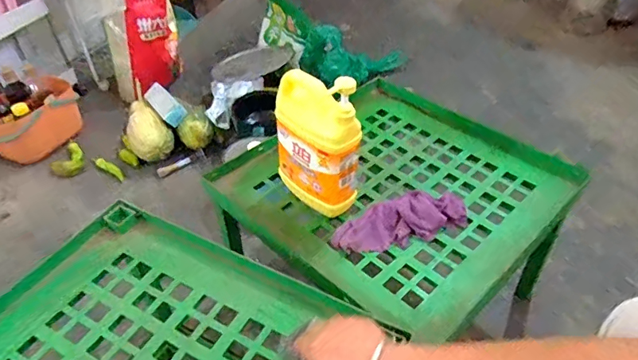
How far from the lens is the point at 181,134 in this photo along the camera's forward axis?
55.69 inches

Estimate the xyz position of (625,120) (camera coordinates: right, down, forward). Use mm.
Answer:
(994, -192, 1528)

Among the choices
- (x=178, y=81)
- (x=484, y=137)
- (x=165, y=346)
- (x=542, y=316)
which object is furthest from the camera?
(x=178, y=81)

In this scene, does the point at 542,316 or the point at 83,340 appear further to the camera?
the point at 542,316

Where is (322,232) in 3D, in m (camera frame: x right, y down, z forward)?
(0.006, 0.086, 0.780)

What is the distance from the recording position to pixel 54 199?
131.0 cm

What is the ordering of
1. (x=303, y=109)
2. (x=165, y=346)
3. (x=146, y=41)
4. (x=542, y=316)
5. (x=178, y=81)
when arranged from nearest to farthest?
(x=165, y=346)
(x=303, y=109)
(x=542, y=316)
(x=146, y=41)
(x=178, y=81)

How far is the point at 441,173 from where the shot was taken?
88.5cm

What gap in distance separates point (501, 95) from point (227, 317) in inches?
51.92

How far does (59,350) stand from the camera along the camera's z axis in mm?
594

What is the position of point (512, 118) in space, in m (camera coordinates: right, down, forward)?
(0.666, -0.212, 1.620)

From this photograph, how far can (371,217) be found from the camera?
30.25 inches

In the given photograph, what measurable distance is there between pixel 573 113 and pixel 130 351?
1484 mm

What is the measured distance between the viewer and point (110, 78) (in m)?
1.753

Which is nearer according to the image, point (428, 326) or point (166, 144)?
point (428, 326)

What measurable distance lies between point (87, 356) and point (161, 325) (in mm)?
93

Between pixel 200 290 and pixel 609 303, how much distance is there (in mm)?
910

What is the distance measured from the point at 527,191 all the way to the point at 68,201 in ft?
3.823

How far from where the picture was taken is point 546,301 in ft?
3.421

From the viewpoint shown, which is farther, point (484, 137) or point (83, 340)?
point (484, 137)

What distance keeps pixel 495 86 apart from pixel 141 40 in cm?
119.6

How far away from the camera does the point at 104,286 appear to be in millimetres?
668

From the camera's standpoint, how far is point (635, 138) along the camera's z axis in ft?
4.843
